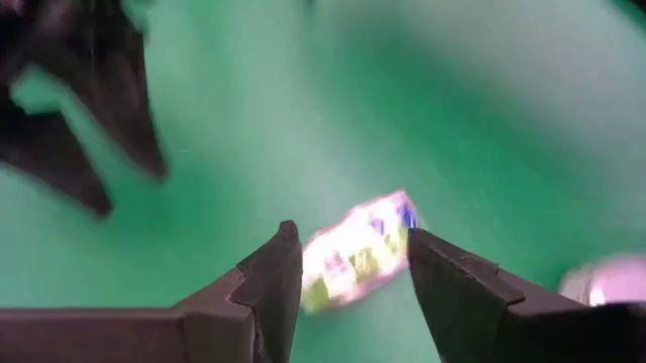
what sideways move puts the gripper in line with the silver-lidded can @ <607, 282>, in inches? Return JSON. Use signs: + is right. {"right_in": 6.6}
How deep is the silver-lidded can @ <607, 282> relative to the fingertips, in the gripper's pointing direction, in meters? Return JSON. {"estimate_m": 0.076}
